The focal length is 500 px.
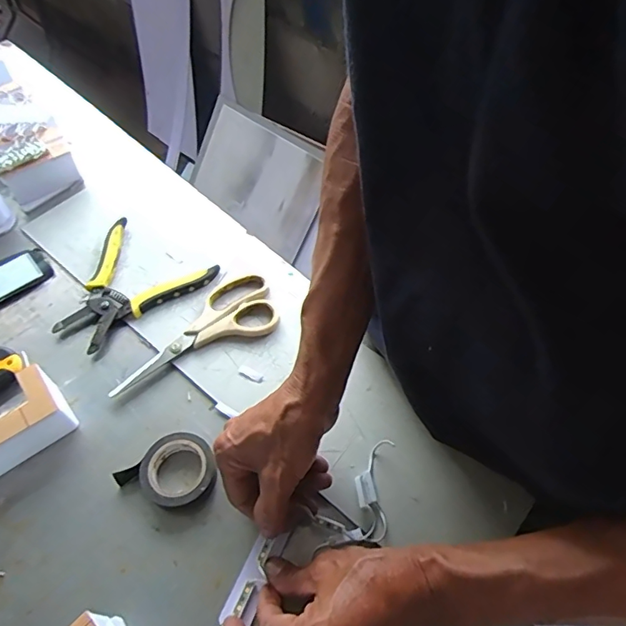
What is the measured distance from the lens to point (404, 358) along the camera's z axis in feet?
1.12

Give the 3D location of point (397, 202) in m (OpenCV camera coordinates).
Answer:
(0.052, -0.068, 0.307)

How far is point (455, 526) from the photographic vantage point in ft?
1.32

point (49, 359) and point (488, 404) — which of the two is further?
point (49, 359)

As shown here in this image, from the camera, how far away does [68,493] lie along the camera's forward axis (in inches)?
16.76

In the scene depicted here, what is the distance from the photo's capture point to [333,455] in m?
0.44

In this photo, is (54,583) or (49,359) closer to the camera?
(54,583)

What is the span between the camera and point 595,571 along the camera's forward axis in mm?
276

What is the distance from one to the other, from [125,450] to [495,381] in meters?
0.33

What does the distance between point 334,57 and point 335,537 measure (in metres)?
1.20

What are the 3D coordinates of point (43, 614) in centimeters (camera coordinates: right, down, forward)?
(-20.1, 22.5, 37.3)

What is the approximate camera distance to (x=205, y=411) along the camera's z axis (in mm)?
467

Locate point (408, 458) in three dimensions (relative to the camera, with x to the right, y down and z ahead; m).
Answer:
(0.083, 0.126, 0.434)

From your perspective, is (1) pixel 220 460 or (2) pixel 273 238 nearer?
(1) pixel 220 460

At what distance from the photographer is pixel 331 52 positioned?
4.133 ft

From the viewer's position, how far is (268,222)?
56.39 inches

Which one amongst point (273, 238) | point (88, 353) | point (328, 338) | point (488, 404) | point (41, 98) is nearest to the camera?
point (488, 404)

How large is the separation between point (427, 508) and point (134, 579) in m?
0.24

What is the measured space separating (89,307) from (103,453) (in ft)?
0.53

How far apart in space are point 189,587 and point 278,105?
1.33m

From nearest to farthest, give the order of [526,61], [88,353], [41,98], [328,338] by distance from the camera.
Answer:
1. [526,61]
2. [328,338]
3. [88,353]
4. [41,98]

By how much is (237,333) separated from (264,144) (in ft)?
3.45

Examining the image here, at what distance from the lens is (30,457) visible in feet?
1.45
